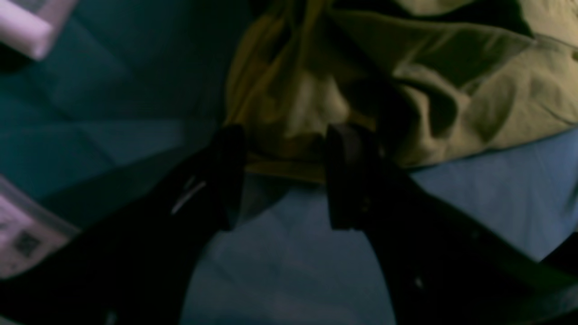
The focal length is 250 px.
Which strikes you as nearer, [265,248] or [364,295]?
[265,248]

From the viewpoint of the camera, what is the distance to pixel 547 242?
0.842 feet

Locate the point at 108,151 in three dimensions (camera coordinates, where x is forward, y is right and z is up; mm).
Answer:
(108, -82, 6)

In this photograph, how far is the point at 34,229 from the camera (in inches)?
3.40

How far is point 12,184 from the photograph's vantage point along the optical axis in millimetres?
95

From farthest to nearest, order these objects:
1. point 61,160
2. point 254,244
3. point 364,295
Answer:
point 364,295
point 254,244
point 61,160

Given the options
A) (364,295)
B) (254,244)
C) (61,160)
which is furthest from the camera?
(364,295)

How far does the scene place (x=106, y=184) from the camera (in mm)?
107

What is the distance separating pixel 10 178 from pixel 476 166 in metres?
0.29

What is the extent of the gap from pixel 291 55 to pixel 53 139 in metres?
0.11

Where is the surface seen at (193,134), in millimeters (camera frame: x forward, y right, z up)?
(122, -50, 15)

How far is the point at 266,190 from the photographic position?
13.7 cm

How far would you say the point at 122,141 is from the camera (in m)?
0.11

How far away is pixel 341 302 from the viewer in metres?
0.16

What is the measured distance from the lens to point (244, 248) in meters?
0.13

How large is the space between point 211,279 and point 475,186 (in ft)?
0.71

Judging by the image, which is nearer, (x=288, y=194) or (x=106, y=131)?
(x=106, y=131)

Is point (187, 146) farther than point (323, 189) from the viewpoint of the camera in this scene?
No

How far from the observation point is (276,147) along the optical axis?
0.12 m

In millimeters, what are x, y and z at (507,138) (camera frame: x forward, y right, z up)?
(204, 180, 23)

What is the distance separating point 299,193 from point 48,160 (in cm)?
11.5
